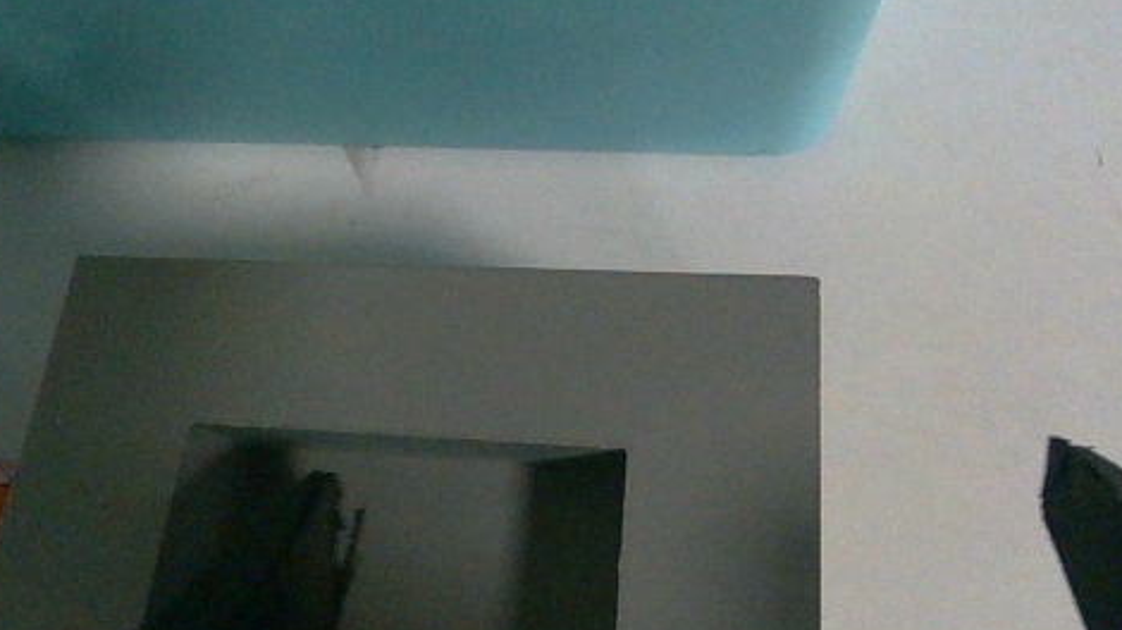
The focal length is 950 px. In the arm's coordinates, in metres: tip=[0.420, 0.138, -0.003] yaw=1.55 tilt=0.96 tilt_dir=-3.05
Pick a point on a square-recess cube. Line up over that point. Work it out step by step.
Square-recess cube: at (719, 402)
Going straight down, the gripper lands at: (652, 482)
Error right in the picture ≈ 0.007 m
Error up in the picture ≈ 0.008 m
Picture right, in the arm's axes = (cos(yaw), sin(yaw)) = (cos(1.55), sin(1.55)) = (0.021, 1.000)
Picture up, in the arm's axes = (-sin(yaw), cos(yaw)) = (-1.000, 0.021)
Move = error right × picture right + error up × picture up = 0.007 × (0.021, 1.000) + 0.008 × (-1.000, 0.021) = (-0.008, 0.007) m
Goal = tip + move = (0.420, 0.138) + (-0.008, 0.007) = (0.412, 0.145) m
Length of the move = √((-0.008)² + 0.007²) = 0.011 m
Lined up already (within 0.02 m)? 0.011 < 0.02, so yes
